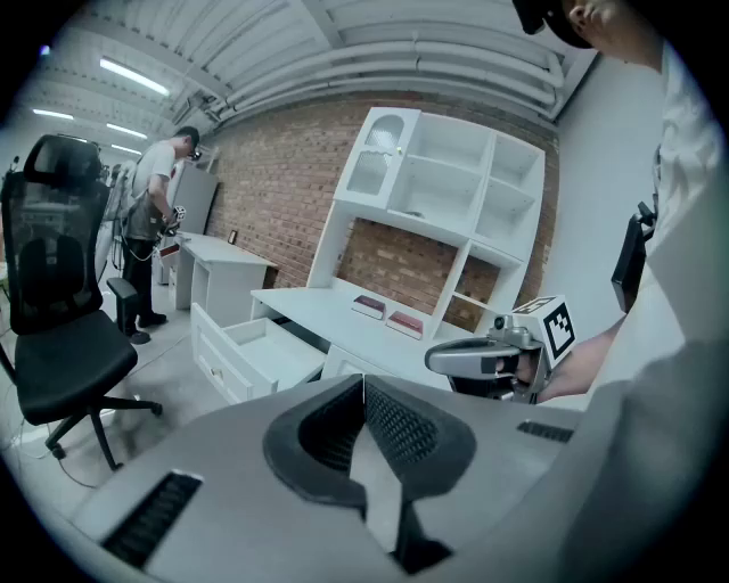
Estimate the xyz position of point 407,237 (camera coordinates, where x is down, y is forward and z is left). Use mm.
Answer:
(-343, 1059, -273)

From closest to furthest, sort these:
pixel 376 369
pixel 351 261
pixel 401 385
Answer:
pixel 401 385 < pixel 376 369 < pixel 351 261

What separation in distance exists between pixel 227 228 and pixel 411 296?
2142mm

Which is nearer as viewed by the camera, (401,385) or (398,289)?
(401,385)

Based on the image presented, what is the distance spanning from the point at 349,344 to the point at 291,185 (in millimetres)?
1503

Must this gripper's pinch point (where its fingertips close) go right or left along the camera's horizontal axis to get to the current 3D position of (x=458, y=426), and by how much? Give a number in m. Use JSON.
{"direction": "right", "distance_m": 0.026}

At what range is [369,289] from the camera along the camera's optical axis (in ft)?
3.801

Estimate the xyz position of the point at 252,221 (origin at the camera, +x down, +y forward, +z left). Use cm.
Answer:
(-70.6, 150.0, 113.7)

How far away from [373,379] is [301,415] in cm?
5.4

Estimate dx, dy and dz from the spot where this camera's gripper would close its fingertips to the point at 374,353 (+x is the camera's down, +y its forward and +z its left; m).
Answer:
(0.138, 0.395, -0.021)

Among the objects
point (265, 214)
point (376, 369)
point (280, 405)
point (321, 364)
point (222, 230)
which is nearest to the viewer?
point (280, 405)

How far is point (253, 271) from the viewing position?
3.886ft

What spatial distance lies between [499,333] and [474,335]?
84.4 cm

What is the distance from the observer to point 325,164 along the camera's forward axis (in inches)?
47.65

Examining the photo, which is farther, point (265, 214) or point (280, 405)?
point (265, 214)

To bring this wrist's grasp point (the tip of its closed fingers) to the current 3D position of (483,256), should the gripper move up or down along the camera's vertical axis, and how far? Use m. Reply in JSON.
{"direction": "up", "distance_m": 0.231}

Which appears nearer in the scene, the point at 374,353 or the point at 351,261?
the point at 374,353

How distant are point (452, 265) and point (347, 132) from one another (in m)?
1.357

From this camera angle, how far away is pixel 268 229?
4.691ft

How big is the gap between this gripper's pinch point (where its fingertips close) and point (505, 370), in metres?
0.166

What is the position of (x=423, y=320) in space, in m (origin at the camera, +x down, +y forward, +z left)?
(0.175, 0.976, -0.345)

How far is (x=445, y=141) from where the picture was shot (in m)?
0.824

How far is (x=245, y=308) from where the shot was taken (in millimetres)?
1229

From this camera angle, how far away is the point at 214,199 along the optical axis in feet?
5.706

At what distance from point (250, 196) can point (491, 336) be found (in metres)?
2.188

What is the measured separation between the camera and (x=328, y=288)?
3.676 ft

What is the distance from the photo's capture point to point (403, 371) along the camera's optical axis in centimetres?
45.6
